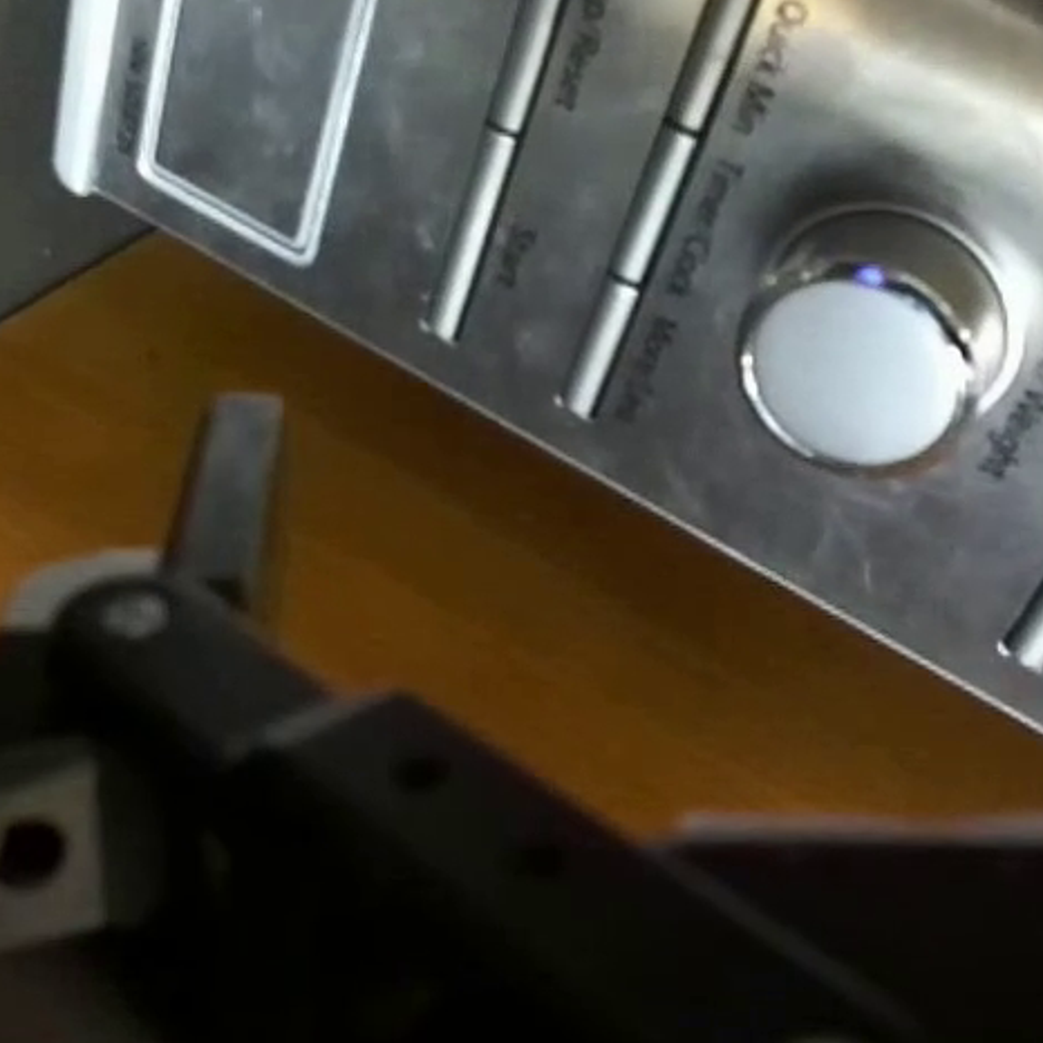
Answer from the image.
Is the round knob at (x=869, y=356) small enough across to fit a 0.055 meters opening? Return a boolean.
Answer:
true
